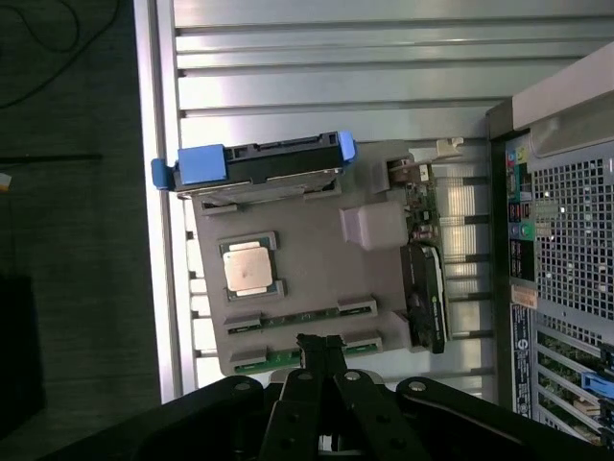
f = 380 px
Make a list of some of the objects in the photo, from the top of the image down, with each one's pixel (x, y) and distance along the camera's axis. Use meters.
1. green circuit board: [418, 182]; 0.316 m
2. black graphics card: [422, 274]; 0.311 m
3. green circuit board: [269, 323]; 0.358 m
4. green circuit board: [282, 358]; 0.360 m

